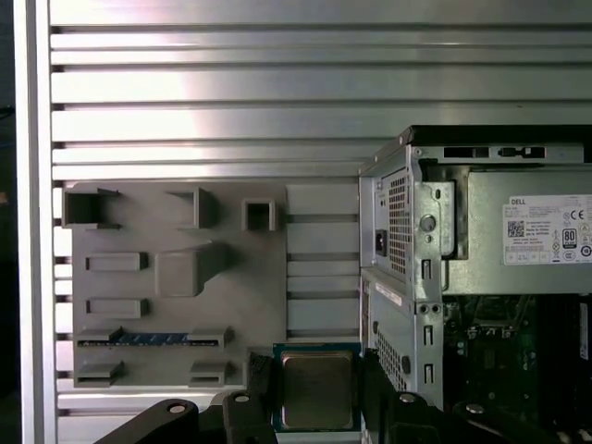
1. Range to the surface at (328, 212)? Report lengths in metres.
0.382m
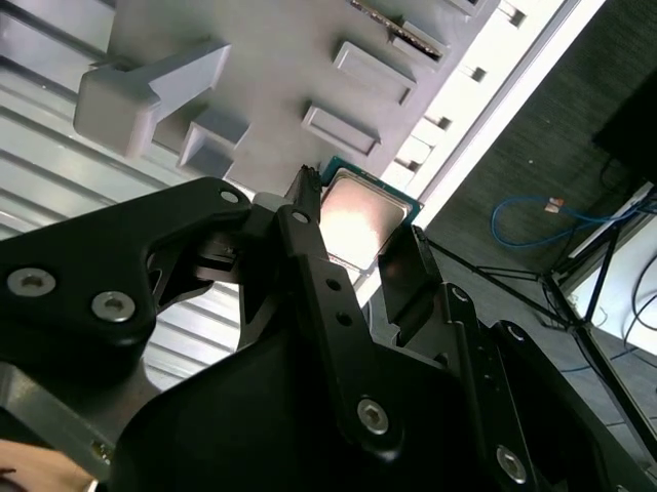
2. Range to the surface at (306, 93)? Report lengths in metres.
0.292m
